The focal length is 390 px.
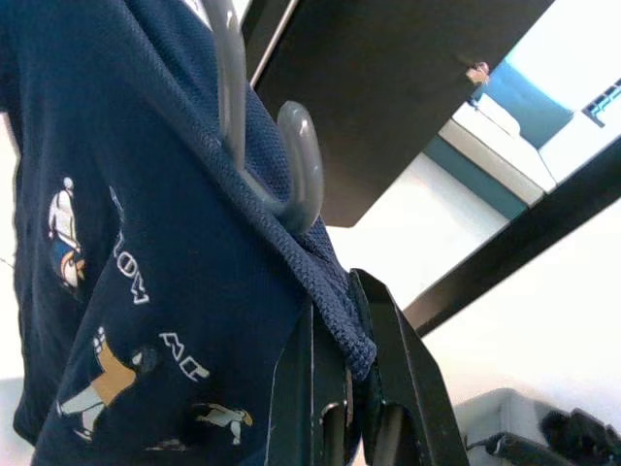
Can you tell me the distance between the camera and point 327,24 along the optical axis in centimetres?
90.7

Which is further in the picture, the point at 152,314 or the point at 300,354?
the point at 152,314

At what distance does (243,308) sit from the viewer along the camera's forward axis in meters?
0.12

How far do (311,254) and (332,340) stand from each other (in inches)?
0.90

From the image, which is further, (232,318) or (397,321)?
(232,318)

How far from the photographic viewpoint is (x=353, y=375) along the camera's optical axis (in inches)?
2.84

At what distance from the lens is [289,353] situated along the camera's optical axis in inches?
2.96

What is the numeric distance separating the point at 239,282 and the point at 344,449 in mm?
56

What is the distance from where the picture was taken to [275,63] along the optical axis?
93.9 cm

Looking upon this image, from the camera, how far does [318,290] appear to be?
0.267 ft

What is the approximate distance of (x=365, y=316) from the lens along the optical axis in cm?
8.2

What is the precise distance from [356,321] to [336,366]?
0.038 ft

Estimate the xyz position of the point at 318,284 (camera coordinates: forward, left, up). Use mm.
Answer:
(82, -2, -12)

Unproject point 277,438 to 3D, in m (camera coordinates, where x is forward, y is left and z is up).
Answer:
(0.064, 0.005, -0.035)

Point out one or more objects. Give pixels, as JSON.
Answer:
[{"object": "hook", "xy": [297, 164]}]

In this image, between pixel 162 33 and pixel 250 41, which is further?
pixel 250 41

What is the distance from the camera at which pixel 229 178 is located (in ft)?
0.29
